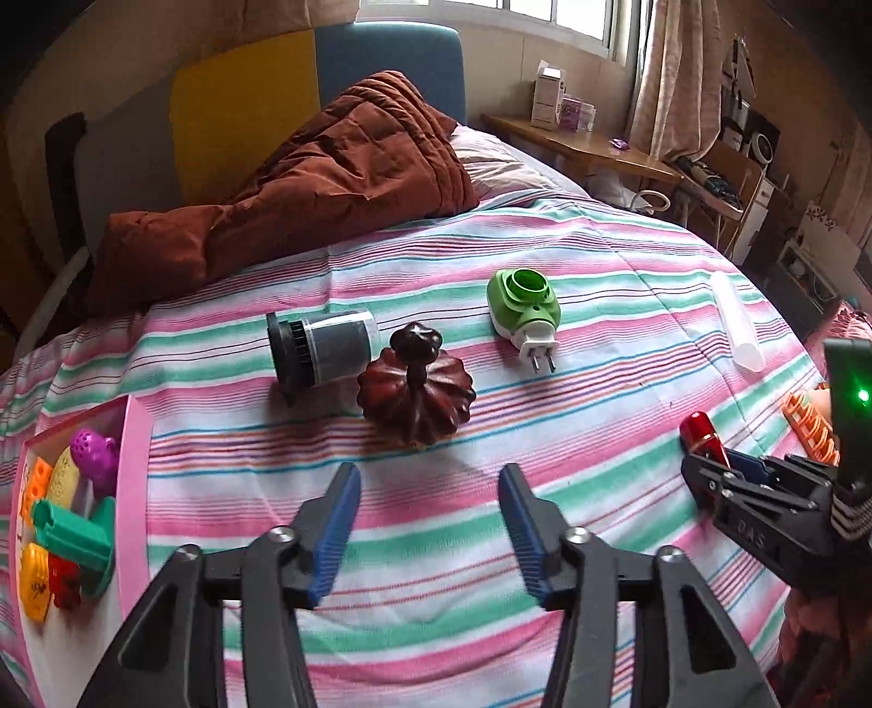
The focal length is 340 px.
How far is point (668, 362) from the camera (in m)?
0.235
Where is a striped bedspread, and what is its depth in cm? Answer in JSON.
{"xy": [428, 618], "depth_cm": 12.9}
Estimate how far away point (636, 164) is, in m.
0.652
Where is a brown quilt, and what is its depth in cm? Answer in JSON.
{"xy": [374, 163], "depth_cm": 32.6}
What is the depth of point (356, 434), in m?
0.191
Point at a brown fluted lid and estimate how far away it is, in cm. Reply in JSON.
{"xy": [416, 394], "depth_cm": 17.0}
